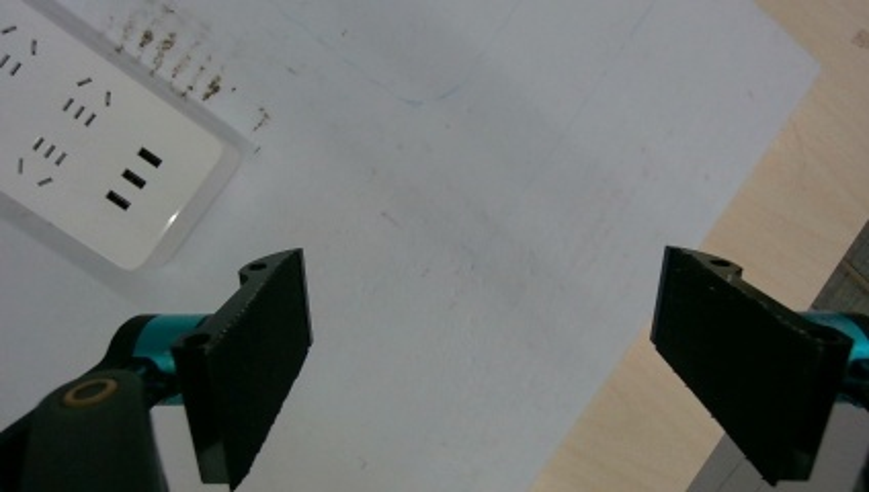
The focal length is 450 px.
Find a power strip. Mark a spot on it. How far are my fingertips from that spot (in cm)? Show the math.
Where the fingertips would meet: pixel (469, 271), depth: about 11.2 cm
Power strip: pixel (119, 160), depth: about 23.1 cm
Ahead = object depth - fingertip depth = 23.1 - 11.2 = 11.9 cm
Right of the fingertips: about -17.3 cm
Down from the fingertips: about -5.1 cm
Total distance = sqrt(ahead^2 + right^2 + down^2) = sqrt(11.9^2 + (-17.3)^2 + (-5.1)^2) = 21.6 cm
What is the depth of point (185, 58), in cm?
26.0
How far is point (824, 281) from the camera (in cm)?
31.7
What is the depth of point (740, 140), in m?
0.30
